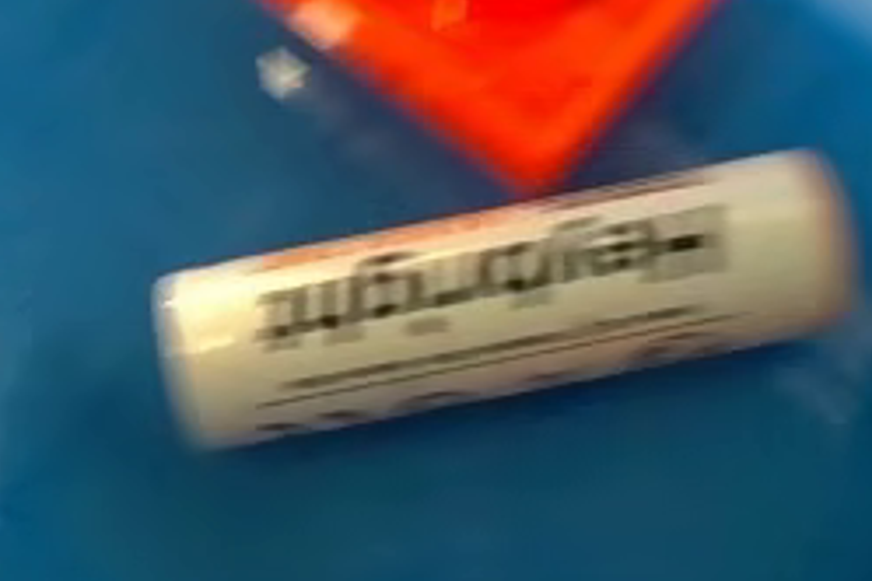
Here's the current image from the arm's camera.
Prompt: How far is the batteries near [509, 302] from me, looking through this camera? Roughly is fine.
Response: Looks like 10 cm.

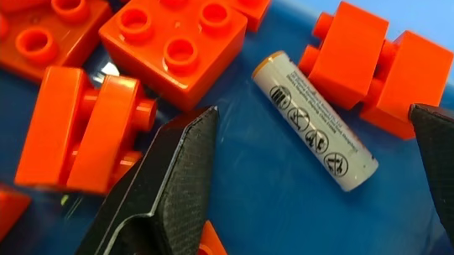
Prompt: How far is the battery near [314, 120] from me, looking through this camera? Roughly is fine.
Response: Looks like 10 cm.

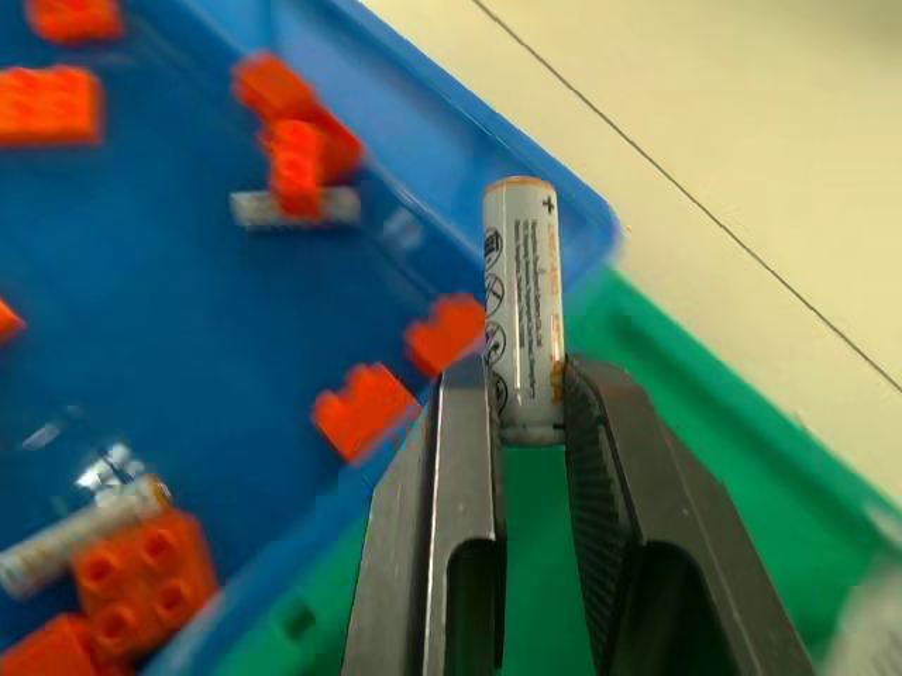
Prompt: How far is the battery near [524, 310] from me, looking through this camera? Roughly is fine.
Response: Looks like 10 cm.

